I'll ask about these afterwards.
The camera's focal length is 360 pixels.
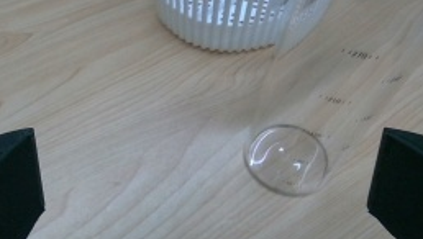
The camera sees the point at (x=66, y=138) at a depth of 0.239 metres.
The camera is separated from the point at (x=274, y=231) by 0.211 metres.
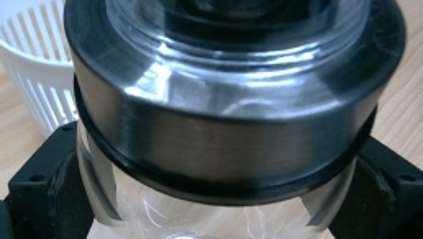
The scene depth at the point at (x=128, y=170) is 0.060 metres.
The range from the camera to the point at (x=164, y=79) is 0.052 metres.
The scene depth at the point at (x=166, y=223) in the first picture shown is 0.208 metres.
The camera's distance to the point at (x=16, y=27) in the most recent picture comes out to 0.218 metres.
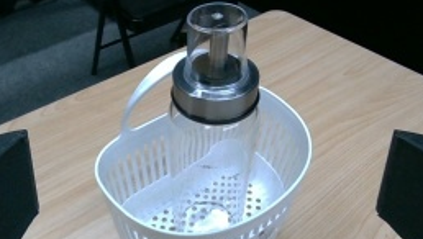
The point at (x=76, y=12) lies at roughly 1.918 metres from the camera.
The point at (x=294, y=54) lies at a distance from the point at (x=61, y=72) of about 1.248 metres.
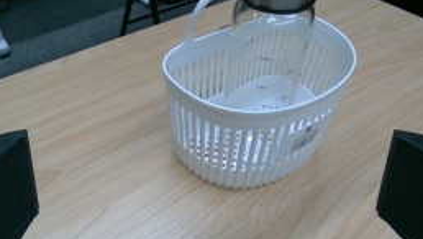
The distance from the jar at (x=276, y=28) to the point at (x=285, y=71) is 0.035 metres.
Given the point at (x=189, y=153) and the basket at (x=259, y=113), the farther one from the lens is the point at (x=189, y=153).
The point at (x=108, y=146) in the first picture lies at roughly 0.237 metres from the camera.
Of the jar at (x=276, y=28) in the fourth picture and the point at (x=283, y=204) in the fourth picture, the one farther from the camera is the point at (x=283, y=204) in the fourth picture.
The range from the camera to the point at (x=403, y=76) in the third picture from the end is 0.337 metres.
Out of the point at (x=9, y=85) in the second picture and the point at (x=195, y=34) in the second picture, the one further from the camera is the point at (x=9, y=85) in the second picture.
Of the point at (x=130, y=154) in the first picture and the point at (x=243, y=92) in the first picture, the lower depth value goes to the point at (x=130, y=154) in the first picture.
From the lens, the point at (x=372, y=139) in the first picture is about 0.258 metres away.
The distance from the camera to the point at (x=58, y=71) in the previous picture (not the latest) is 1.522 metres.
